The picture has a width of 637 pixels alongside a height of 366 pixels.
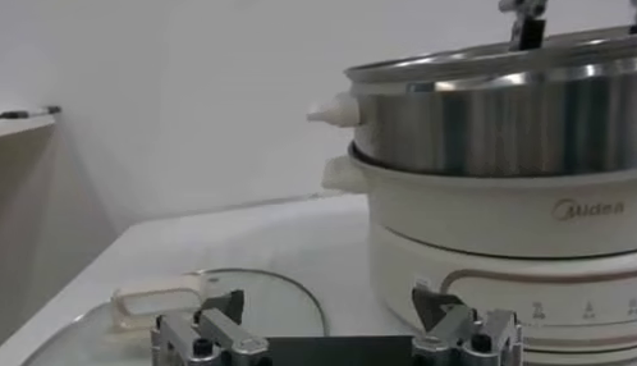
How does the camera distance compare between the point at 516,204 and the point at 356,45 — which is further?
the point at 356,45

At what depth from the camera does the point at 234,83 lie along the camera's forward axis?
2.273 ft

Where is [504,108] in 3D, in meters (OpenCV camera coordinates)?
(0.109, -0.044, 0.250)

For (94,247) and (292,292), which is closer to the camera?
(292,292)

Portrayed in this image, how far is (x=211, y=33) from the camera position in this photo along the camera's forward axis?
671 millimetres

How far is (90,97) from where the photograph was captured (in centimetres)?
69.7

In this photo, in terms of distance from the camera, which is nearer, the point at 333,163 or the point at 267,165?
the point at 333,163

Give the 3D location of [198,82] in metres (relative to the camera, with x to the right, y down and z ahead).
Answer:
(-0.198, -0.165, 0.693)

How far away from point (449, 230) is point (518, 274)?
2.04 inches

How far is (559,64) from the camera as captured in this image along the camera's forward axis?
0.235 metres

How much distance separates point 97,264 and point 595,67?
24.28 inches

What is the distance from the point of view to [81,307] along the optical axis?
47.6 centimetres

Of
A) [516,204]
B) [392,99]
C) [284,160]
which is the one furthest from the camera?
[284,160]

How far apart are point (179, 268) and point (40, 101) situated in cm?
41.1

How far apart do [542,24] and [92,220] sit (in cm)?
76.0

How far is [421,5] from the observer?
659 millimetres

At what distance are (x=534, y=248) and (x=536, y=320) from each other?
51 millimetres

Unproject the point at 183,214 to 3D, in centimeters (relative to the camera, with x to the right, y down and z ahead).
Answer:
(-24.6, 5.7, 75.5)

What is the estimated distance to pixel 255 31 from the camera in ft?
2.199

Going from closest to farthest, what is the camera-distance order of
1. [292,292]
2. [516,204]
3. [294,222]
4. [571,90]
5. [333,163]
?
[571,90]
[516,204]
[333,163]
[292,292]
[294,222]

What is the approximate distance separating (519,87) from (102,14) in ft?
2.143

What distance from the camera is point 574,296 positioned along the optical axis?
271 millimetres

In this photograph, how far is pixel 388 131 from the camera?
31.7cm
